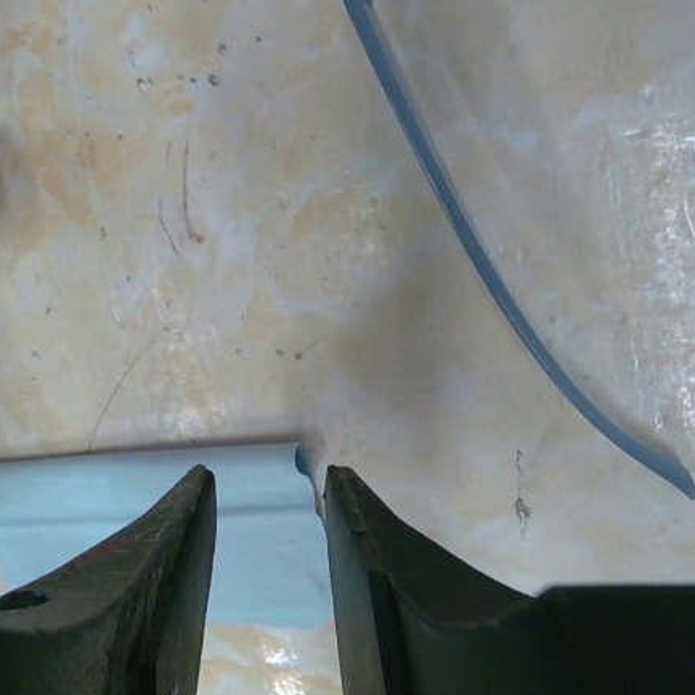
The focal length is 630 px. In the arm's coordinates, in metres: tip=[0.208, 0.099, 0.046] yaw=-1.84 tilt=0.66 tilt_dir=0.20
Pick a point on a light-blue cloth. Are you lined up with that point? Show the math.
Light-blue cloth: pixel (40, 512)
Spot straight below the gripper: (318, 422)
Error right in the image ≈ -0.105 m
Error up in the image ≈ -0.049 m
Image right, in the arm's axes = (cos(yaw), sin(yaw)) = (cos(-1.84), sin(-1.84)) = (-0.266, -0.964)
Image up, in the arm's axes = (-sin(yaw), cos(yaw)) = (0.964, -0.266)
Move = error right · image right + error up · image up = -0.105 · (-0.266, -0.964) + (-0.049) · (0.964, -0.266) = (-0.019, 0.114) m
Goal = tip + move = (0.208, 0.099) + (-0.019, 0.114) = (0.189, 0.213) m
Distance to move = √((-0.019)² + 0.114²) = 0.116 m
Lined up (within 0.02 m)? 0.116 ≥ 0.02, so no
